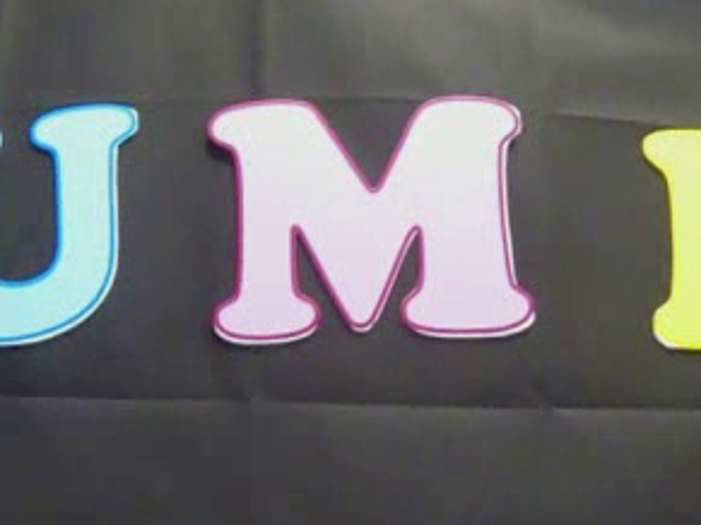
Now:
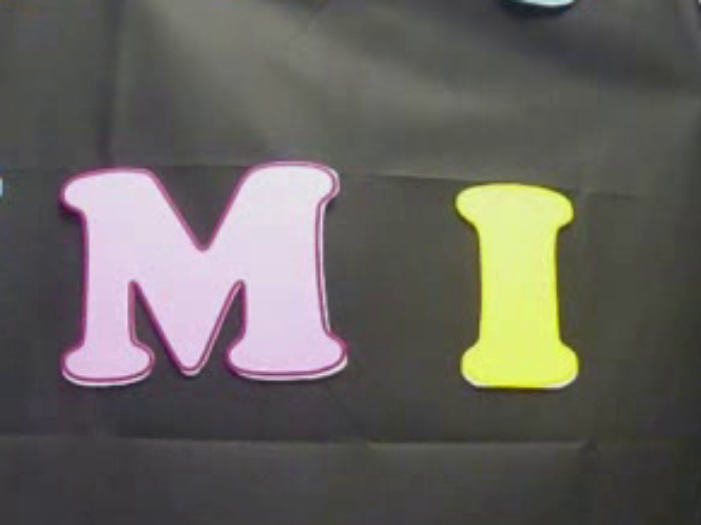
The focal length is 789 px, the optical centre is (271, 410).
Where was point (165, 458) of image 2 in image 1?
[329, 425]
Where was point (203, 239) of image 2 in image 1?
[373, 179]
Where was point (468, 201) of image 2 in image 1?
[655, 145]
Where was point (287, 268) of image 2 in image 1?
[469, 212]
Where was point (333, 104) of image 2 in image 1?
[504, 37]
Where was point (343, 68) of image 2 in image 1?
[510, 0]
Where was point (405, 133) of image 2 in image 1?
[584, 71]
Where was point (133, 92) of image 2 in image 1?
[283, 19]
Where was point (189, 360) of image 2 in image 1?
[359, 314]
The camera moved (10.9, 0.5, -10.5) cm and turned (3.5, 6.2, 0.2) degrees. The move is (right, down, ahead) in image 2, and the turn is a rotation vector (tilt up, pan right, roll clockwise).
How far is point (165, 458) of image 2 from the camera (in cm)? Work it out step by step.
Same point in image 1: (329, 425)
Lens distortion: too large to triangulate
Depth ≈ 98.7 cm
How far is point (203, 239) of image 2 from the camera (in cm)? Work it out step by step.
Same point in image 1: (373, 179)
Lens distortion: too large to triangulate
Depth ≈ 99.3 cm
